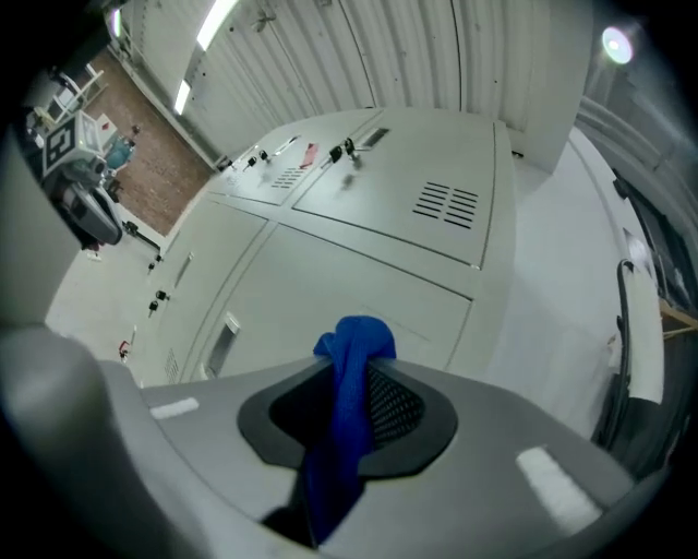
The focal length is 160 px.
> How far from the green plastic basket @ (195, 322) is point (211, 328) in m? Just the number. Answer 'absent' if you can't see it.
absent
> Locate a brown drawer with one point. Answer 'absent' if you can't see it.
absent
> Locate the blue cloth and estimate the distance from the camera (m). Answer 'absent' if you can't see it.
(346, 408), 0.088 meters
> Which has the larger depth value, point (302, 210) or point (204, 251)?
point (204, 251)
> depth of point (247, 342)
[m] Just the number.
0.161
